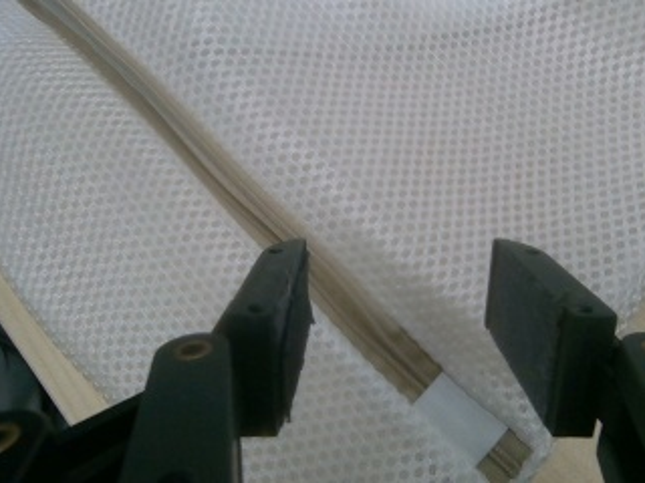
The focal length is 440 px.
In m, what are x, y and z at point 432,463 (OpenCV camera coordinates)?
(0.033, 0.066, 0.127)

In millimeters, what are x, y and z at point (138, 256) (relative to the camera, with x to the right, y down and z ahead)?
(-71, 6, 175)

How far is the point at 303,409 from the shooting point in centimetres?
14.2

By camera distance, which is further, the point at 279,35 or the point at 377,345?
the point at 279,35

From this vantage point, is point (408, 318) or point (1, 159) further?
point (1, 159)

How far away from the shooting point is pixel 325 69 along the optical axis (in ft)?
0.67

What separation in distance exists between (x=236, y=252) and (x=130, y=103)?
0.09 metres

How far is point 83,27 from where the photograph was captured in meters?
0.22

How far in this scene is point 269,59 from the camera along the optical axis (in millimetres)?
202

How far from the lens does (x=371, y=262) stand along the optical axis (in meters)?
0.17

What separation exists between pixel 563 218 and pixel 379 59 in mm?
110

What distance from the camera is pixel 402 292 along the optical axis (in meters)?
0.16

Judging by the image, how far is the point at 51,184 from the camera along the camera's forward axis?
0.621ft

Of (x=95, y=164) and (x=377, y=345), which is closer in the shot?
(x=377, y=345)

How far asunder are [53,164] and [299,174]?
10.3 centimetres

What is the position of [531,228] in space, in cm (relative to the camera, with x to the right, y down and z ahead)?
(8.5, -0.5, 17.2)

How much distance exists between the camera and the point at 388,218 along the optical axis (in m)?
0.17

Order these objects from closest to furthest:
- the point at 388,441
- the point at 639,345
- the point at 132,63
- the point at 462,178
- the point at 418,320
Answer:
the point at 639,345, the point at 388,441, the point at 418,320, the point at 462,178, the point at 132,63

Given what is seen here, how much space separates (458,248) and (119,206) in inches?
5.35

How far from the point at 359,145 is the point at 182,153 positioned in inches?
2.96

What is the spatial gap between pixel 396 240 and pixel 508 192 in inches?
2.16

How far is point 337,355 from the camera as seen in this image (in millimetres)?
150

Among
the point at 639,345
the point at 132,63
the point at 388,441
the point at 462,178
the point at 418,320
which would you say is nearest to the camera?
the point at 639,345
